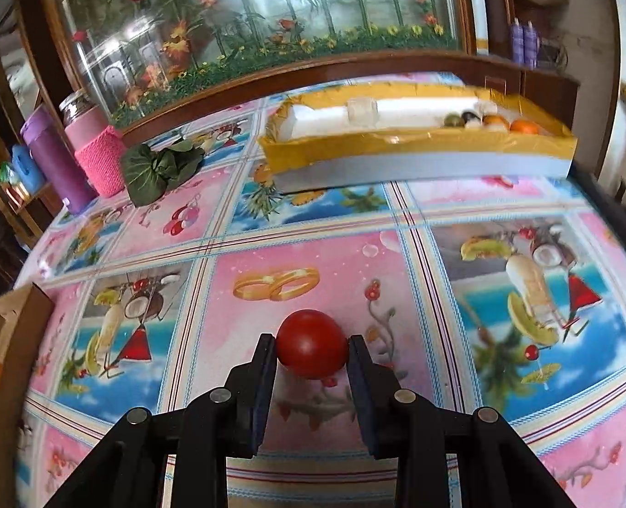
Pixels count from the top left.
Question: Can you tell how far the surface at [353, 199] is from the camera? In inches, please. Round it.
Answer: 8 inches

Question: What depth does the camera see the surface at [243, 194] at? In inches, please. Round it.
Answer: 10 inches

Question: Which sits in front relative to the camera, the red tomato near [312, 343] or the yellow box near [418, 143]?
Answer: The red tomato

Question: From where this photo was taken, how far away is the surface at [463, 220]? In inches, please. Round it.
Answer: 7 inches

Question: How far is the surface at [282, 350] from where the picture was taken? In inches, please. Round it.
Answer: 4 inches

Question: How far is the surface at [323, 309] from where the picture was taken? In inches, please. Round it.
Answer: 6 inches

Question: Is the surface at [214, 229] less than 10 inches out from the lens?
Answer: Yes

